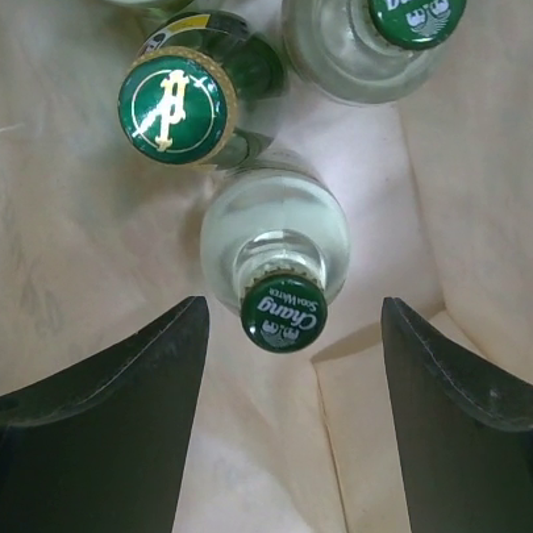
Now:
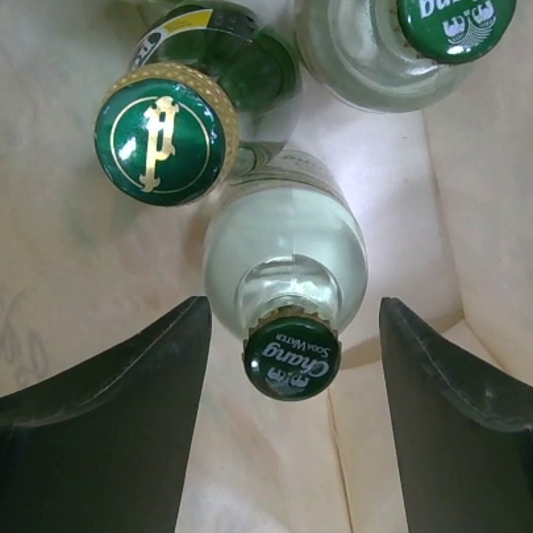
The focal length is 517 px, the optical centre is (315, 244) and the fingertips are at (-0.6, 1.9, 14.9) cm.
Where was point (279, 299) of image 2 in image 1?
[272, 262]
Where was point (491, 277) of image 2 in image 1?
[468, 264]
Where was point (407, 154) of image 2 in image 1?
[387, 154]
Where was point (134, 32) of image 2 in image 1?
[134, 41]
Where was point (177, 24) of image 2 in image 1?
[179, 25]
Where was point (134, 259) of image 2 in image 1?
[136, 243]
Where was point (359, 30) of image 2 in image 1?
[339, 29]
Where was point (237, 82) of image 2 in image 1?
[234, 73]
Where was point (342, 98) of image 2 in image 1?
[326, 91]
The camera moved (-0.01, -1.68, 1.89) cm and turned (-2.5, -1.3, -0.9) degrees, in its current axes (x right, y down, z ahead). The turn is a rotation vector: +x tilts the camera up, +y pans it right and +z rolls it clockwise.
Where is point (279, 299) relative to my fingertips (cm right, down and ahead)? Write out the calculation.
Same point in image 1: (272, 262)
Lens distortion: small
With the camera's turn undone = (272, 262) rotated by (2.5, 1.3, 0.9) degrees = (284, 239)
Parallax in y = 239 − 299 = -60 px
Pixels from centre = 239 − 244 = -5 px
Depth = (focal length × move down − pixels from centre × move ahead) ÷ parallax = (517 × (-1.68) − (-5) × 1.89) ÷ (-60) = (-868.56 − (-9.45)) ÷ (-60) = -859.11 ÷ (-60) = 14.3 cm
Right of the camera = (x − centre x) × depth ÷ focal length = (279 − 315) × 14.3 ÷ 517 = -1.0 cm
Down from the camera = (y − centre y) × depth ÷ focal length = (299 − 244) × 14.3 ÷ 517 = 1.5 cm
From the fingertips = (right, down, depth) − fingertips = (-1.0, 1.5, 14.3) − (-0.6, 1.9, 14.9) = (-0.4, -0.4, -0.6) cm
Is that point where the fingertips would close? yes
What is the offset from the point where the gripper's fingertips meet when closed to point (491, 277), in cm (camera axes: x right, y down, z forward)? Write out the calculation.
Same point in image 1: (468, 264)
Lens distortion: small
With the camera's turn undone = (468, 264) rotated by (2.5, 1.3, 0.9) degrees = (481, 244)
Parallax in y = 244 − 277 = -33 px
Pixels from centre = 244 − 244 = 0 px
Depth = (focal length × move down − pixels from centre × move ahead) ÷ parallax = (517 × (-1.68) − 0 × 1.89) ÷ (-33) = (-868.56 − 0) ÷ (-33) = -868.56 ÷ (-33) = 26.3 cm
Right of the camera = (x − centre x) × depth ÷ focal length = (491 − 315) × 26.3 ÷ 517 = 9.0 cm
Down from the camera = (y − centre y) × depth ÷ focal length = (277 − 244) × 26.3 ÷ 517 = 1.7 cm
From the fingertips = (right, down, depth) − fingertips = (9.0, 1.7, 26.3) − (-0.6, 1.9, 14.9) = (9.6, -0.2, 11.4) cm
Is that point where the fingertips would close? no
